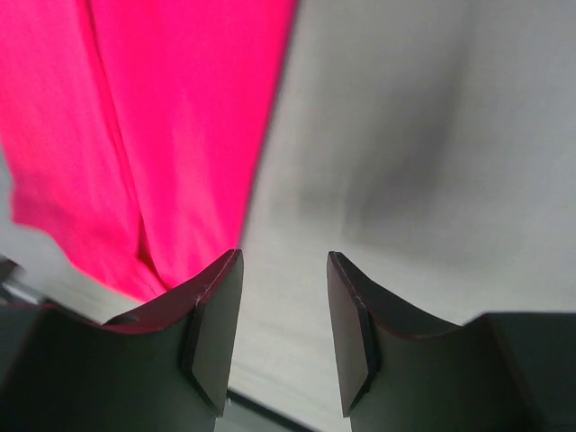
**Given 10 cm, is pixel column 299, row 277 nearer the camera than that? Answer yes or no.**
No.

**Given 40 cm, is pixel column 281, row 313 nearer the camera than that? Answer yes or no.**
Yes.

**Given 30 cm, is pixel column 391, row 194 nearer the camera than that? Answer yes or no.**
Yes.

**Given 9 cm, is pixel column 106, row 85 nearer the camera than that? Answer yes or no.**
No.

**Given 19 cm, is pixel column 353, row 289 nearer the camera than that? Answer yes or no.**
Yes.

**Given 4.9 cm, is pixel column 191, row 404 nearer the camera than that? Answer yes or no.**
No.

